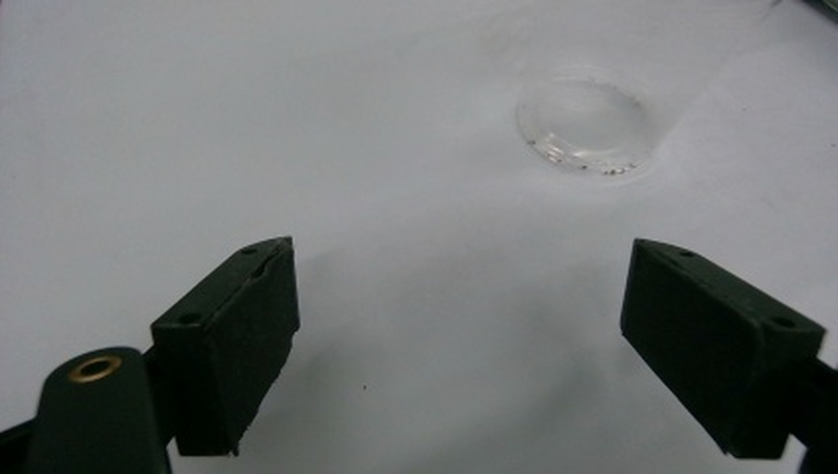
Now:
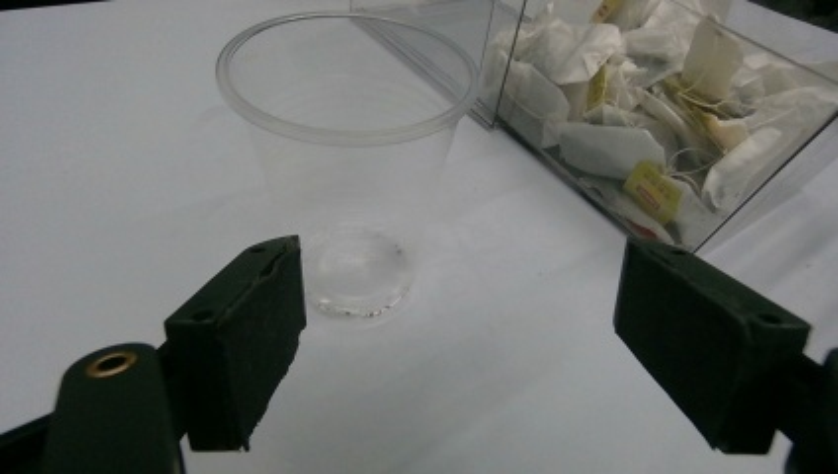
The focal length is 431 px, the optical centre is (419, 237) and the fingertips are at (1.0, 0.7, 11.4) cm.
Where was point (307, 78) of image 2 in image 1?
out of view
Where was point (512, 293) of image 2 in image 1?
[794, 164]
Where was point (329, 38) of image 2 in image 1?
out of view
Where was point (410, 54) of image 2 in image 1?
out of view
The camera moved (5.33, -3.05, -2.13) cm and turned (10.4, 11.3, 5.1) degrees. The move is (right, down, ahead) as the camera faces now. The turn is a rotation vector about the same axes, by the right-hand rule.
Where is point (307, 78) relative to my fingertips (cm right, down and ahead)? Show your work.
Match in image 1: out of view, so can't triangulate
Depth by eye ≈ 14.2 cm
Right of the camera = (x - centre x) * depth / focal length = (307 - 419) * 14.2 / 431 = -3.7 cm
Down from the camera = (y - centre y) * depth / focal length = (78 - 237) * 14.2 / 431 = -5.2 cm
From the fingertips = (right, down, depth) - fingertips = (-3.7, -5.2, 14.2) - (1.0, 0.7, 11.4) = (-4.7, -5.9, 2.8) cm
Between the fingers? no
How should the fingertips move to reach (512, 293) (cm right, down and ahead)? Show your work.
Match in image 1: (794, 164)
Lens distortion: small
Without the rotation = (794, 164) rotated by (-10.4, -11.3, -5.1) degrees = (657, 223)
Shift in x = 657 - 512 = 145 px
Pixels from centre = 657 - 419 = 238 px
Depth = (focal length * move right - pixels from centre * move ahead) / shift = (431 * 5.33 - 238 * (-2.13)) / 145 = (2297.23 - (-506.94)) / 145 = 2804.17 / 145 = 19.3 cm
Right of the camera = (x - centre x) * depth / focal length = (512 - 419) * 19.3 / 431 = 4.2 cm
Down from the camera = (y - centre y) * depth / focal length = (293 - 237) * 19.3 / 431 = 2.5 cm
From the fingertips = (right, down, depth) - fingertips = (4.2, 2.5, 19.3) - (1.0, 0.7, 11.4) = (3.2, 1.8, 7.9) cm
Between the fingers? no
